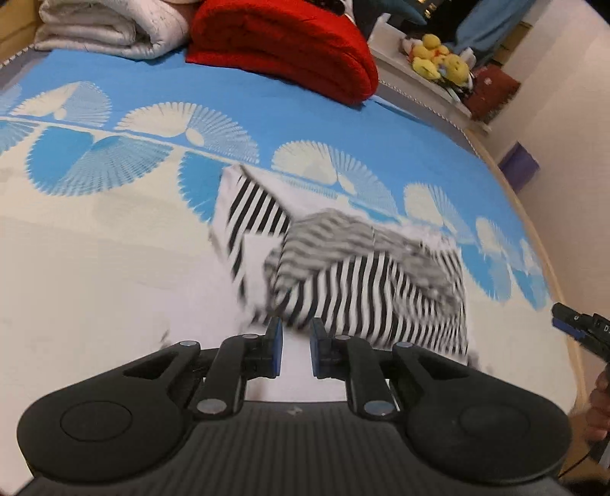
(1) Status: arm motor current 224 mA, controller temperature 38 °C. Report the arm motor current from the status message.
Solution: The arm motor current is 224 mA.
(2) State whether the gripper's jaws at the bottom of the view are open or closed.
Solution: Open, with nothing between them
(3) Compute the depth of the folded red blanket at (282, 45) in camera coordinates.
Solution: 60.0 centimeters.
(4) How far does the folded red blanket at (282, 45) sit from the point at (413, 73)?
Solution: 84.9 centimeters.
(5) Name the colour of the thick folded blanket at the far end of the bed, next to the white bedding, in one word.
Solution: Red
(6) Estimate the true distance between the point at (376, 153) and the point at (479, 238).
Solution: 36.9 centimeters.
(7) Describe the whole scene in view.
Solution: A bed covered with a blue and cream sheet has a black-and-white striped garment lying in the middle, with folded bedding at the far end. Some soft toys sit on a ledge behind the bed, and a dark gripper shows at the bottom of the view. Part of another dark device and a hand are visible at the right edge.
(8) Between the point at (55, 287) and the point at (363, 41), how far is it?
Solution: 94.7 centimeters.
